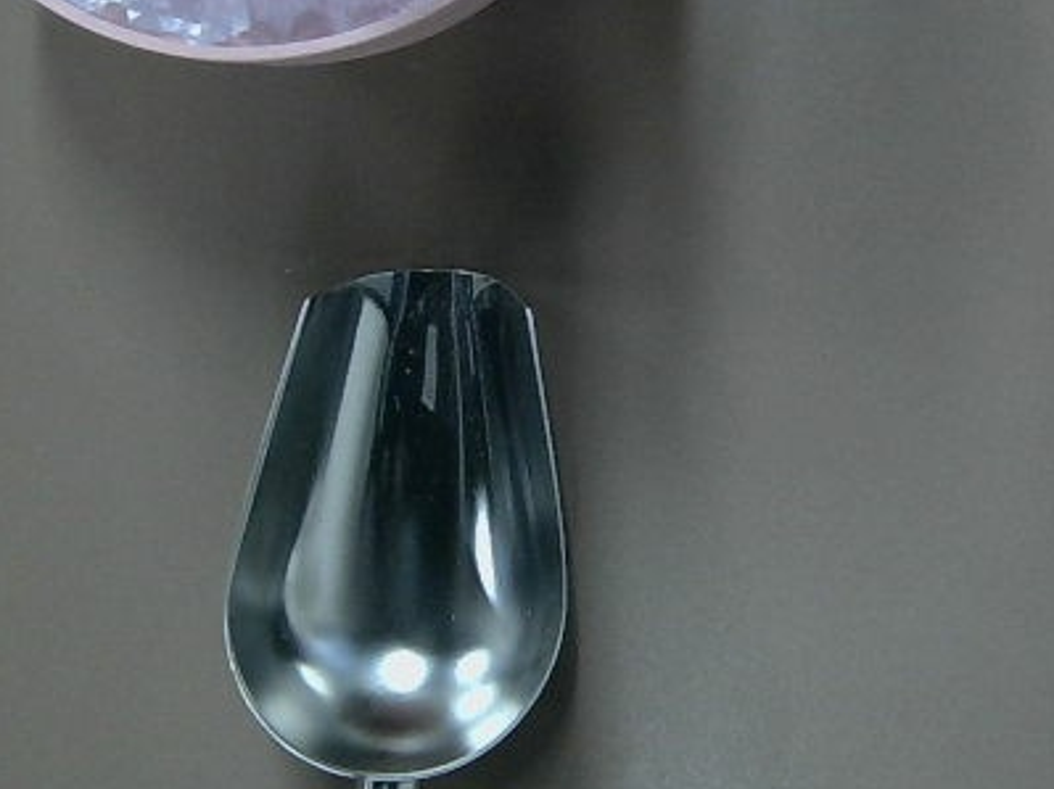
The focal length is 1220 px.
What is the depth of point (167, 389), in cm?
39.0
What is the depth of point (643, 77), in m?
0.38
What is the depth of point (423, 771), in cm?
33.3
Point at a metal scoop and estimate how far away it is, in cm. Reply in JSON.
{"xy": [400, 576], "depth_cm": 35.8}
